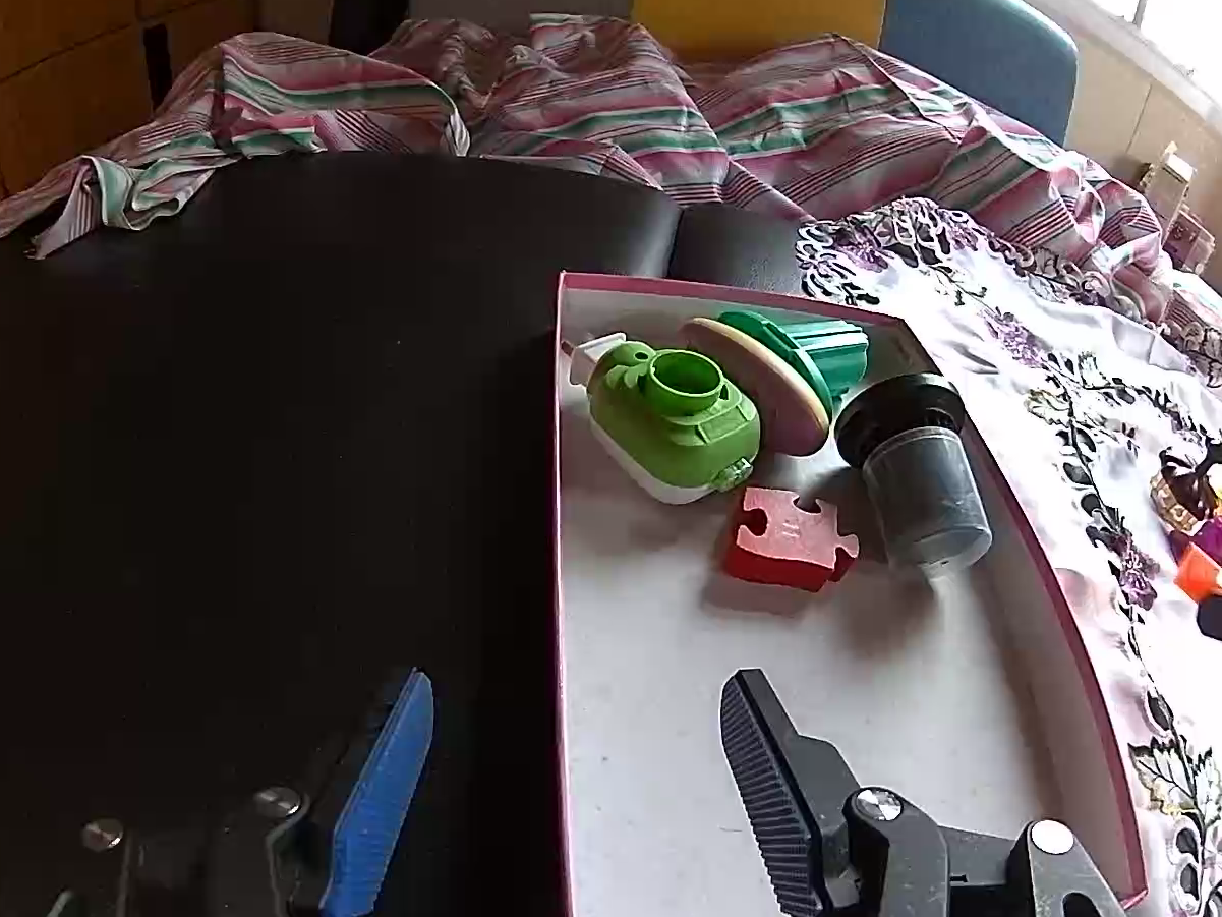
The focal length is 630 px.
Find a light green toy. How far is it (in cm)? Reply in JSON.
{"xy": [683, 431], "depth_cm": 20.5}
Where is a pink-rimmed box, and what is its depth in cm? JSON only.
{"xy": [954, 692], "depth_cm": 18.7}
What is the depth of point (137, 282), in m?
0.324
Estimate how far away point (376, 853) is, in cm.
8.0
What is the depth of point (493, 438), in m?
0.253
